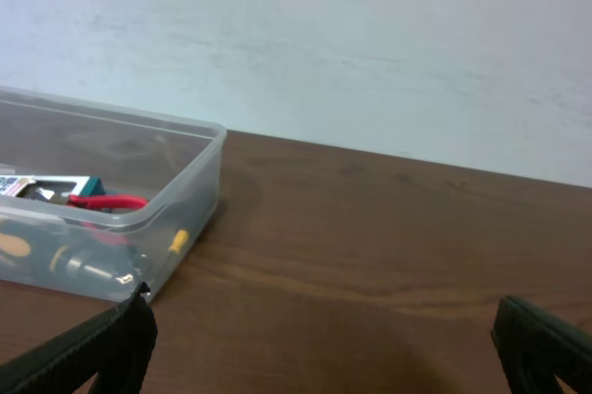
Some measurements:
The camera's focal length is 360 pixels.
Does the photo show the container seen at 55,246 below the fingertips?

No.

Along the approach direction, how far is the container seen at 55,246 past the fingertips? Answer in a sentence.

To be level with the container seen at 55,246, the gripper must still advance 14.1 centimeters.

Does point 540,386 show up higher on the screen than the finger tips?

No.

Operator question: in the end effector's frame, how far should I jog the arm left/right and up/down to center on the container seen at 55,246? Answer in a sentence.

To line the gripper up with the container seen at 55,246 in its own frame, it should move 19.1 centimeters left and 6.7 centimeters down.

